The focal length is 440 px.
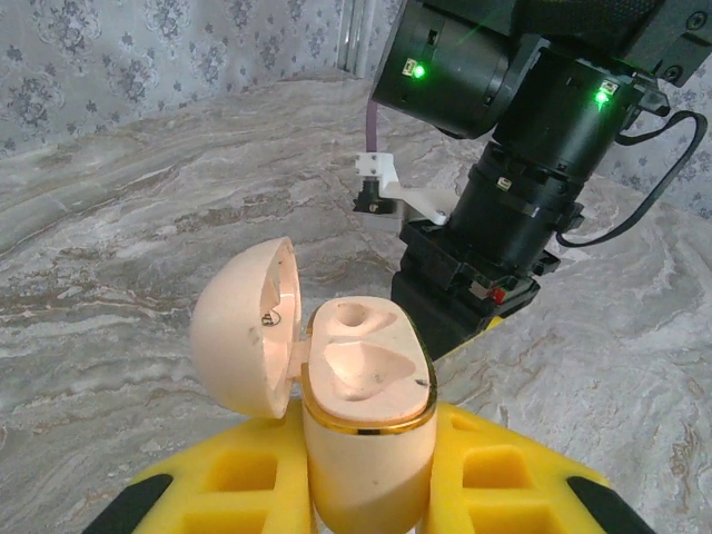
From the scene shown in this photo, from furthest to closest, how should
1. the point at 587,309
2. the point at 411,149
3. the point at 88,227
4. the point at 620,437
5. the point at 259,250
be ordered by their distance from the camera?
the point at 411,149 > the point at 587,309 > the point at 88,227 > the point at 620,437 > the point at 259,250

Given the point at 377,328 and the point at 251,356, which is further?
the point at 377,328

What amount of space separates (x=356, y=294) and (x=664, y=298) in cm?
30.9

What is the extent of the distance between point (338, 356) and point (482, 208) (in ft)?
0.58

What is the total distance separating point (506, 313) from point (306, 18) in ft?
2.13

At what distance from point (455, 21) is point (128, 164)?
0.38 metres

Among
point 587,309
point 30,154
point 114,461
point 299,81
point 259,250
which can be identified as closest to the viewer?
point 259,250

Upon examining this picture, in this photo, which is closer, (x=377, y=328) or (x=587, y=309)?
(x=377, y=328)

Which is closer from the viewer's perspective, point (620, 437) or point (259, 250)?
point (259, 250)

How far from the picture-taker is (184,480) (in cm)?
6.1

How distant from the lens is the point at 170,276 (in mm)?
343

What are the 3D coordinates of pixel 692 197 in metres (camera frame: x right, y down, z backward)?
(0.485, -0.103, -0.632)

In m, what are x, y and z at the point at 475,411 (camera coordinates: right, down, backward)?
(0.078, 0.098, -0.296)

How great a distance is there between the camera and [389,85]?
0.20 metres

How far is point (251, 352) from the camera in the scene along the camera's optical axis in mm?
58

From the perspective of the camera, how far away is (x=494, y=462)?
69 millimetres

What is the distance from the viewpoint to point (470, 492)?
59mm

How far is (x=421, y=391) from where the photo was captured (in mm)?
67

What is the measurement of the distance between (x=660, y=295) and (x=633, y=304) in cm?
4.2

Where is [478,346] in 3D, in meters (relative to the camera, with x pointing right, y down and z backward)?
(0.092, 0.062, -0.341)

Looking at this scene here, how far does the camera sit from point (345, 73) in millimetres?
761

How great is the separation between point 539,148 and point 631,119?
0.158 ft

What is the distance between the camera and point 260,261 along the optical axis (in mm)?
77
